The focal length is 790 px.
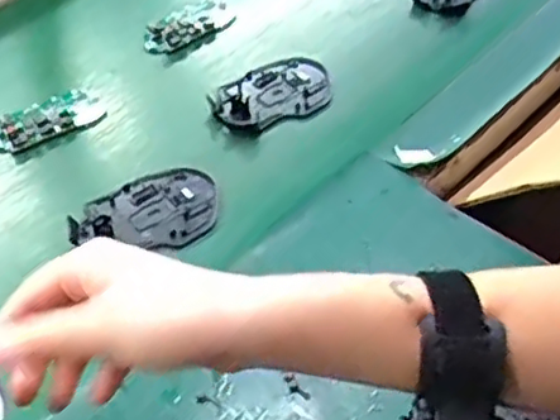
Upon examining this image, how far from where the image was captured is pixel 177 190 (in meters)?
0.606

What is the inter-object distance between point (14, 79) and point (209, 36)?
18.9 centimetres

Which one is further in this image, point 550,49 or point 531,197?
point 550,49

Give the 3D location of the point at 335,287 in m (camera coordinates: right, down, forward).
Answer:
(0.025, 0.034, 0.349)

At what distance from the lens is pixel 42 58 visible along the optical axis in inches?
30.27

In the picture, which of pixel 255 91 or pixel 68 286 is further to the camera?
pixel 255 91

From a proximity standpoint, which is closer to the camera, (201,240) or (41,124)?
(201,240)

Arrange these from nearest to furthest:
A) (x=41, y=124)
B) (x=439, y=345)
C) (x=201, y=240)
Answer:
(x=439, y=345), (x=201, y=240), (x=41, y=124)

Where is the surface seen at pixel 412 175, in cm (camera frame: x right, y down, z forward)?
(10.4, -2.7, 62.5)

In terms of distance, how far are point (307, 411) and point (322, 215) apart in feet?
0.470

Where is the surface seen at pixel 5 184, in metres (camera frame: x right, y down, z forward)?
(-0.216, -0.020, 0.611)

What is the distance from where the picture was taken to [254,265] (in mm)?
569

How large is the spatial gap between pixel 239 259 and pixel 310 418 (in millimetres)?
138

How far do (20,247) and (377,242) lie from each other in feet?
0.835

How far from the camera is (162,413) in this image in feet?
1.548

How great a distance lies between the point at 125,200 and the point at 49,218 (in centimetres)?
5.8

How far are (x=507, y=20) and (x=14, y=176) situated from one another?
492mm

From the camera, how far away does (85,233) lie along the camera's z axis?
57.0 cm

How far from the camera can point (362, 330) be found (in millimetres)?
348

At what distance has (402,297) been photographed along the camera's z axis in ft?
1.138

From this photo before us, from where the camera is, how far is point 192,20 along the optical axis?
0.757 meters

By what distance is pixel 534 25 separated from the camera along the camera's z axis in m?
0.784

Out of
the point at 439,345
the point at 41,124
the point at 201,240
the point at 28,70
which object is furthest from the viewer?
the point at 28,70
